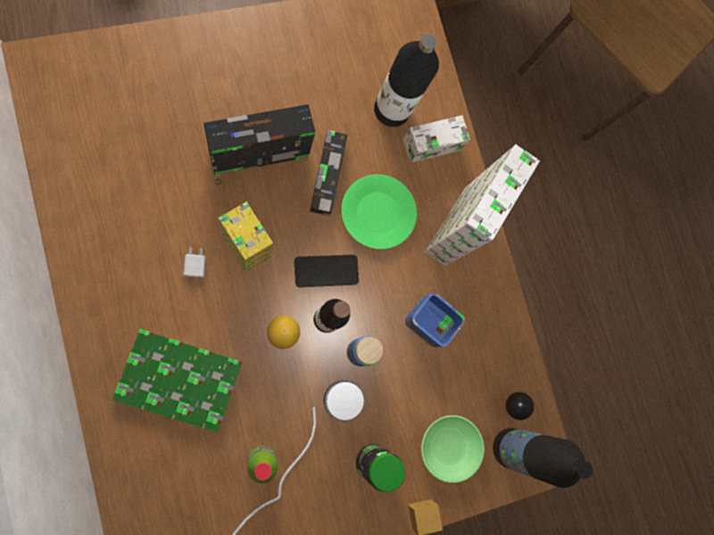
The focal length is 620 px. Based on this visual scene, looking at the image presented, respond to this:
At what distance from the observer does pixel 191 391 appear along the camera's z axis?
1261 mm

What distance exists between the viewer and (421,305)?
132.7 cm

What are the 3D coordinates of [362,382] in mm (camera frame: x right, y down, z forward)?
(13, 249, 1345)

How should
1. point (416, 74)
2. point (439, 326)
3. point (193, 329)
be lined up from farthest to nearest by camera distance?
point (439, 326) → point (193, 329) → point (416, 74)

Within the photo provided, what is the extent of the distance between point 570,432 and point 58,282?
187.3 cm

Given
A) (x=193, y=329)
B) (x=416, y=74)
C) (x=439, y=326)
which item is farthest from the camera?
(x=439, y=326)

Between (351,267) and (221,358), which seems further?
(351,267)

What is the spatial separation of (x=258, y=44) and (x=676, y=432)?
2.117 m

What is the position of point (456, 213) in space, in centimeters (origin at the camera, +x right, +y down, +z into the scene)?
(21.5, -11.6, 133.4)

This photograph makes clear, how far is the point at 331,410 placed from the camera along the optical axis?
4.229ft

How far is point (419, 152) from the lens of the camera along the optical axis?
1385 mm

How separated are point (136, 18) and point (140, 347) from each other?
1.573 metres

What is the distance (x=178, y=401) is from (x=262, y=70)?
0.758 m

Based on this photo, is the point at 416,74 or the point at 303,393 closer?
the point at 416,74

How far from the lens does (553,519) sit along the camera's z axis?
227.3 cm

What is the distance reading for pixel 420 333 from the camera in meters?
1.346

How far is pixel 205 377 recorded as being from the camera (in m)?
1.271

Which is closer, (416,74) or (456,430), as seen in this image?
(416,74)

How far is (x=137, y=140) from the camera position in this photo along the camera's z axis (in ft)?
4.423

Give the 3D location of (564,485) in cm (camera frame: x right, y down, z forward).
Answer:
(37.9, 39.9, 113.1)

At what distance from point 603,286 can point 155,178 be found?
1.825 m

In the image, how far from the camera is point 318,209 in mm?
1359

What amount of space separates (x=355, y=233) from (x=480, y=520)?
1376 millimetres
